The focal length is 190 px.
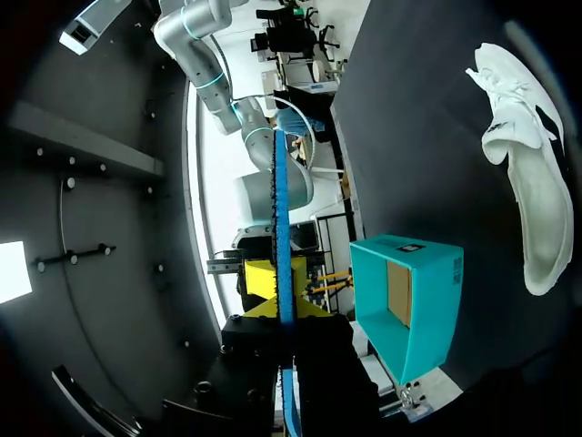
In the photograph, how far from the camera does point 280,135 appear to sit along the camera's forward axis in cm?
11.3

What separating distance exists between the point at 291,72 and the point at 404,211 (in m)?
3.75

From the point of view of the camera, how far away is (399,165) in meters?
0.44

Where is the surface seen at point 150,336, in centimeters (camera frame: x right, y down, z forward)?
(-196.7, 160.4, 183.3)

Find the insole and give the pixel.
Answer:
(280,199)

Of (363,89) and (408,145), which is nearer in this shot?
(408,145)

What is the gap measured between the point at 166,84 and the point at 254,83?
6.344ft

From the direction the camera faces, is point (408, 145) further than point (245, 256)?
Yes

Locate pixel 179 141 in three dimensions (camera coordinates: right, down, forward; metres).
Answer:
(-1.930, -1.436, 2.768)

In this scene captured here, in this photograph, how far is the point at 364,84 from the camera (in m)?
0.48

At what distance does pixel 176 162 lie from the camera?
109.05 inches

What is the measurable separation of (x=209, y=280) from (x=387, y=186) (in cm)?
293.3

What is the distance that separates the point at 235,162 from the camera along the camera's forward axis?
3.07 metres

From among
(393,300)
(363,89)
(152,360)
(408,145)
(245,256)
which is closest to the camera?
(245,256)

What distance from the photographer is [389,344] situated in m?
0.41

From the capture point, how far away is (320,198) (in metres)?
3.08

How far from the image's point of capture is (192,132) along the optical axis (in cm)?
280.4

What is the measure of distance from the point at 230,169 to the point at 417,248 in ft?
10.37
